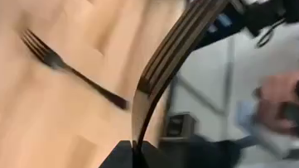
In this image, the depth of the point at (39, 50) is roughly 31 cm.
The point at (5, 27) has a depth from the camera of 29 cm.
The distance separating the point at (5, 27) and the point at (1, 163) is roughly 15 cm.
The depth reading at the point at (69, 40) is 35 cm.
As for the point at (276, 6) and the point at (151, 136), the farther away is the point at (276, 6).
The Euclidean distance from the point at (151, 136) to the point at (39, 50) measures 21 cm.
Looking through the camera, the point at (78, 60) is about 35 cm away.
